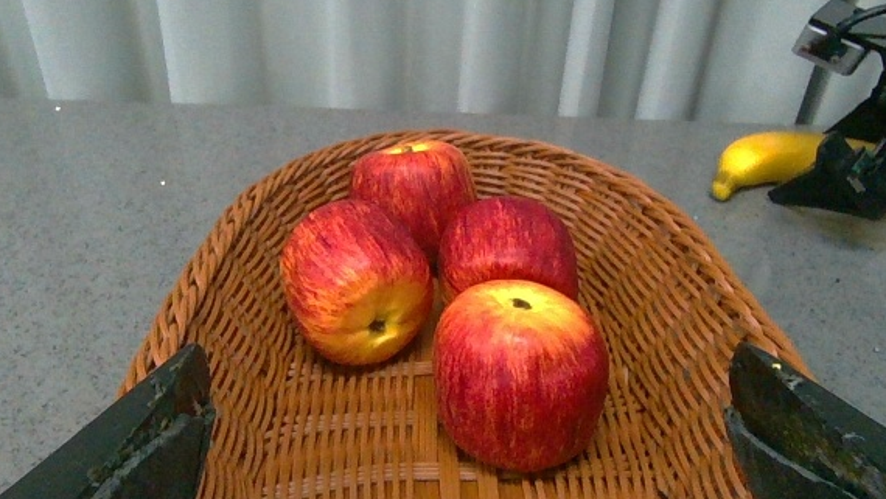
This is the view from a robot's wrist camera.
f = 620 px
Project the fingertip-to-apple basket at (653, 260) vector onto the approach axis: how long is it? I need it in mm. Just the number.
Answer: 181
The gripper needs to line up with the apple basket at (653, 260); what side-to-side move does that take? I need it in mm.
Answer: 117 to the right
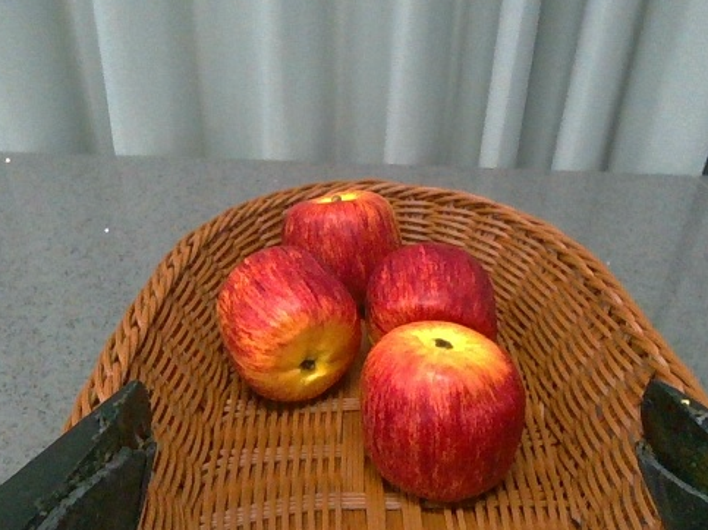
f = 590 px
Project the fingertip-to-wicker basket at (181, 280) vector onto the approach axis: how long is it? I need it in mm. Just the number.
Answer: 182
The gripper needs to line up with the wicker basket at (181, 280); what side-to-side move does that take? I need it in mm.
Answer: 87 to the left
